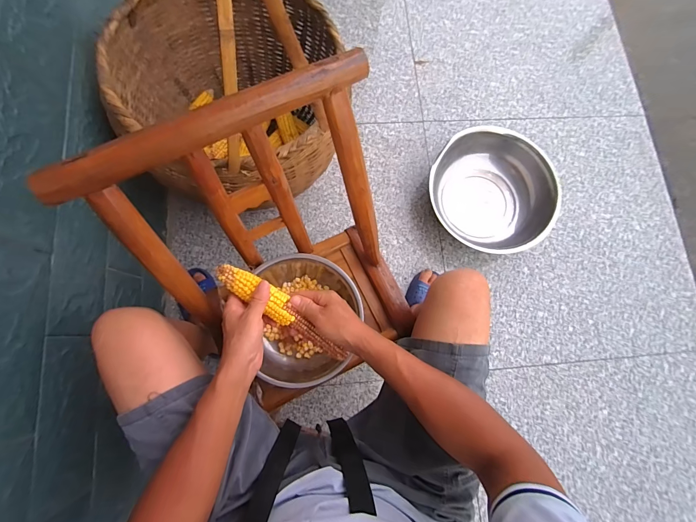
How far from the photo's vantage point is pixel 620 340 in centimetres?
101.0

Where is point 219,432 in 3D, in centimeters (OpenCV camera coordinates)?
(-16.0, 21.4, 40.5)

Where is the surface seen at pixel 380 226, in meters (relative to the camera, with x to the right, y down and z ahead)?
(0.100, -0.104, 1.023)

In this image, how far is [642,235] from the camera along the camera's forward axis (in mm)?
1089

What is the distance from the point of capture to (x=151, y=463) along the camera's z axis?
1.364 feet

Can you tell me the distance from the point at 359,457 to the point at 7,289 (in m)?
0.54

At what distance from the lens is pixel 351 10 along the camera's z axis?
121.3 cm

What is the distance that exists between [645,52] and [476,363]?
1803mm

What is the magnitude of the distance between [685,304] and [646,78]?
1011 millimetres

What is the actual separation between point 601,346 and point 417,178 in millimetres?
741

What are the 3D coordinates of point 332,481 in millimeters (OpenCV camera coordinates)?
(-20, 286, 426)

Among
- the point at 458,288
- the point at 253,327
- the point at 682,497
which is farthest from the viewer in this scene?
the point at 682,497

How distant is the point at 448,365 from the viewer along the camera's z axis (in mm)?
473

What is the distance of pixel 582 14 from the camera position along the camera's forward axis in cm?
127.7

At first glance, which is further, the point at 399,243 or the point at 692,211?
the point at 692,211

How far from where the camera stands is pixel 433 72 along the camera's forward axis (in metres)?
1.17

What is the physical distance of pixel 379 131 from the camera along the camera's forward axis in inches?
43.22

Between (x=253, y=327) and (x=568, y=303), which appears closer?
(x=253, y=327)

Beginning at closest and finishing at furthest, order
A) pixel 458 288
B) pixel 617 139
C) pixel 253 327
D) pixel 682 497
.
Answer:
pixel 253 327 < pixel 458 288 < pixel 682 497 < pixel 617 139

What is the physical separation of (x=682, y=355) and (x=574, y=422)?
1.362 feet

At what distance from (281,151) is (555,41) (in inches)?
48.08

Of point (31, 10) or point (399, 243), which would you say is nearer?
point (31, 10)

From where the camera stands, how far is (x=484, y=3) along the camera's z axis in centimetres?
125.6
